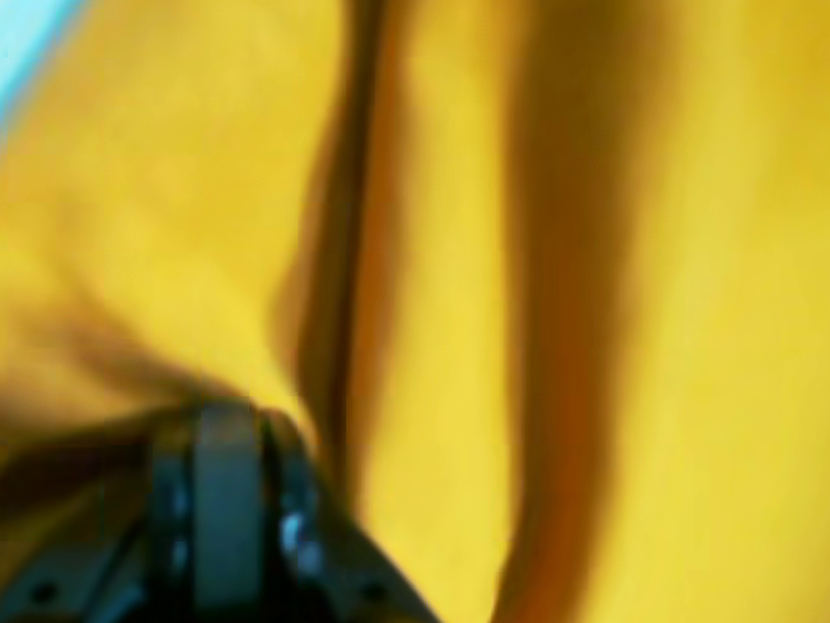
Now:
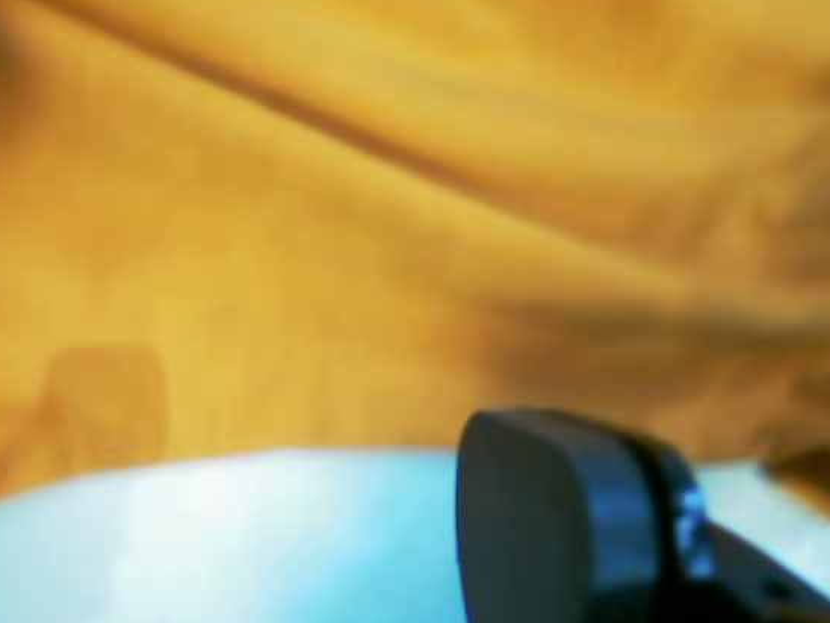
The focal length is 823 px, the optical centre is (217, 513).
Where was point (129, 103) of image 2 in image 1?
[639, 321]
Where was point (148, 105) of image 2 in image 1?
[656, 319]
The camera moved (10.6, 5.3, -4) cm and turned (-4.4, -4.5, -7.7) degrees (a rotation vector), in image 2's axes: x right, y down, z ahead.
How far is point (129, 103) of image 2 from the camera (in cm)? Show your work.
In image 1: (639, 321)
Lens distortion: small
Without the rotation = (639, 321) rotated by (4.4, 4.5, 7.7) degrees = (762, 310)
Shift in x = 762 - 129 = 633 px
Pixels from centre = 762 - 217 = 545 px
Depth = (focal length * move right - pixels from centre * move ahead) / shift = (823 * 10.6 - 545 * (-4)) / 633 = (8723.8 - (-2180)) / 633 = 10903.8 / 633 = 17.2 cm
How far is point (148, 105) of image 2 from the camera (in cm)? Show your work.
In image 1: (656, 319)
Lens distortion: small
Without the rotation = (656, 319) rotated by (4.4, 4.5, 7.7) degrees = (781, 310)
Shift in x = 781 - 148 = 633 px
Pixels from centre = 781 - 217 = 564 px
Depth = (focal length * move right - pixels from centre * move ahead) / shift = (823 * 10.6 - 564 * (-4)) / 633 = (8723.8 - (-2256)) / 633 = 10979.8 / 633 = 17.3 cm
